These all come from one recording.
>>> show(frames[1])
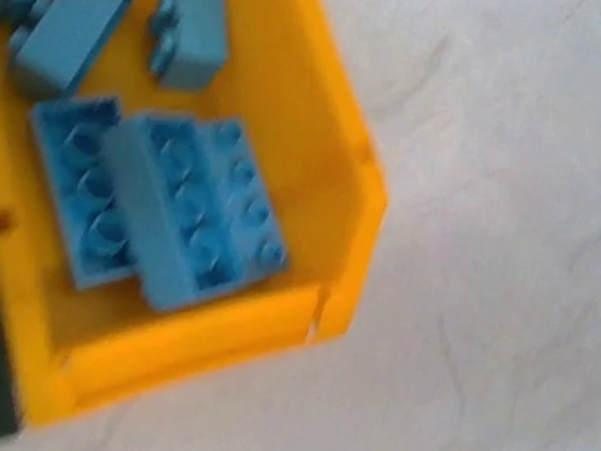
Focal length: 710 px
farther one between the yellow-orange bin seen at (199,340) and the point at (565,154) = the point at (565,154)
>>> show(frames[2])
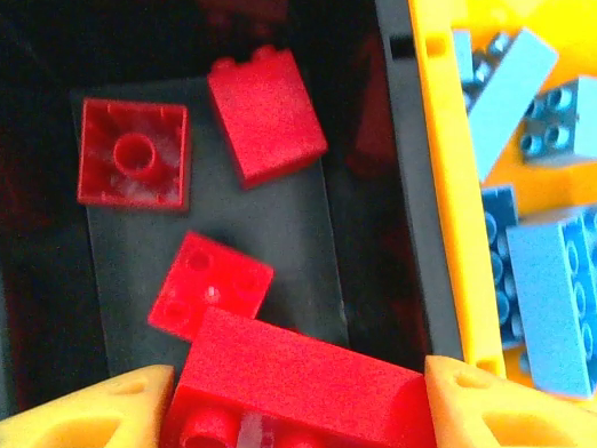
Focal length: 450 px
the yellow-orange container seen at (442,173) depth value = 12 cm
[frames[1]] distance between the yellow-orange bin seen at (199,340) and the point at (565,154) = 24 cm
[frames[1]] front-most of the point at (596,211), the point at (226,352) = the point at (226,352)
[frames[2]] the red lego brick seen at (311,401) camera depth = 8 cm
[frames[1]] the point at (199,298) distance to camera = 22 cm
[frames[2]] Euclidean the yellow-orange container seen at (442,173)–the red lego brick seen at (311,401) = 7 cm
